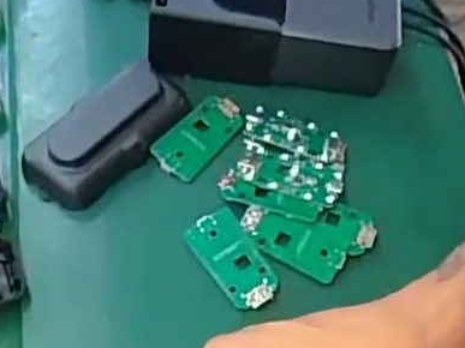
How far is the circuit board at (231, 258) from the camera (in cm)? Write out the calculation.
Opposite edges: (201, 216), (264, 306)
Physical span ≈ 6.3 cm
Apparent span = √((264 - 201)² + (306 - 216)²) = 110 px
Focal length ≈ 760 px
Distance from the camera = focal length × physical span / apparent span = 760 × 6.3 / 110 = 43.5 cm
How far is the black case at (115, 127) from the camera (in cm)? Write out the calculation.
Opposite edges: (40, 192), (169, 80)
Physical span ≈ 10.4 cm
Apparent span = √((169 - 40)² + (192 - 80)²) = 171 px
Distance from the camera = focal length × physical span / apparent span = 760 × 10.4 / 171 = 46.2 cm
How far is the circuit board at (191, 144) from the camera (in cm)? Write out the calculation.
Opposite edges: (233, 101), (164, 171)
Physical span ≈ 6.2 cm
Apparent span = √((233 - 164)² + (171 - 101)²) = 98 px
Distance from the camera = focal length × physical span / apparent span = 760 × 6.2 / 98 = 48.1 cm
